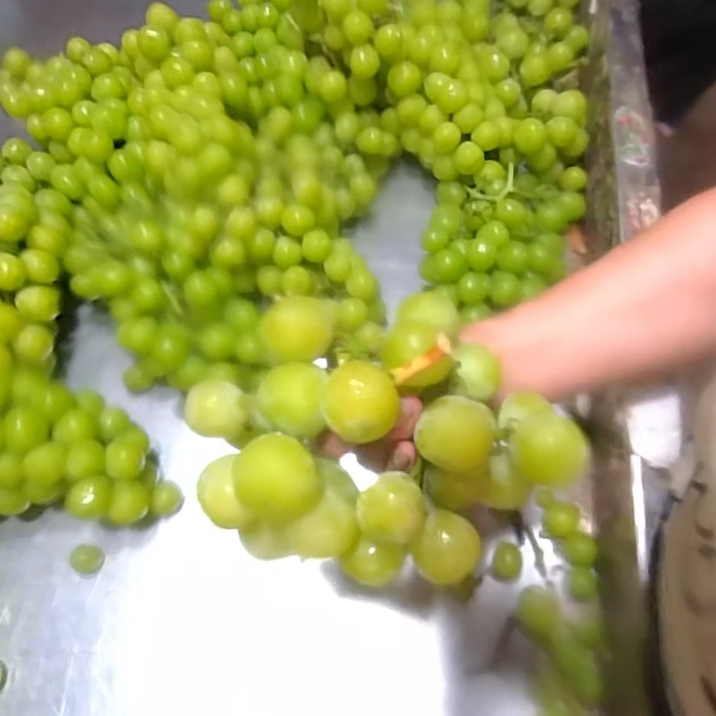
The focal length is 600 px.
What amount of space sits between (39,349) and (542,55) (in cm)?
53.7

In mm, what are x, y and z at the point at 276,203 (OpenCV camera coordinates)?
(-67, -126, 493)

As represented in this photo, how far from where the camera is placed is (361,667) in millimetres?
419

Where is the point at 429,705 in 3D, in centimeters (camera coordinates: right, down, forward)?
(4.7, 23.1, 40.1)

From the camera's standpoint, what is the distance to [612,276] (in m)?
0.339

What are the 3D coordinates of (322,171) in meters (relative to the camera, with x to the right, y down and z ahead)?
(-0.033, -0.172, 0.557)

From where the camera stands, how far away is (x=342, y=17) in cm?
52.2

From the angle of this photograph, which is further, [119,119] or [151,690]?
[119,119]

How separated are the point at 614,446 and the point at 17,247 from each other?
48.6 centimetres

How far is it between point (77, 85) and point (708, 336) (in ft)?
1.814

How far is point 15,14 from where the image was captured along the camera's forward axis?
0.737m

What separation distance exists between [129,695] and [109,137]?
0.453 m

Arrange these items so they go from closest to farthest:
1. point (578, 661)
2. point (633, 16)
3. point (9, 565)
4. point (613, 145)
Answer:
point (578, 661)
point (9, 565)
point (613, 145)
point (633, 16)

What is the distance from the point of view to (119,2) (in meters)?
0.734

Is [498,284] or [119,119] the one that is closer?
[498,284]

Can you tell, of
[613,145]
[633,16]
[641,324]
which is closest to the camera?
[641,324]

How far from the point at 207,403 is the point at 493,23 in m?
0.631

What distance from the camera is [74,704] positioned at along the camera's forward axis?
40.9 cm

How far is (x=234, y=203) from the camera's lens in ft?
1.666

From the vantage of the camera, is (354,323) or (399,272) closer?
(354,323)

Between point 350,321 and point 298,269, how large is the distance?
0.199ft

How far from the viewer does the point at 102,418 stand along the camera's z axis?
0.451 m

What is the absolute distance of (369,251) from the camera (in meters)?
0.580
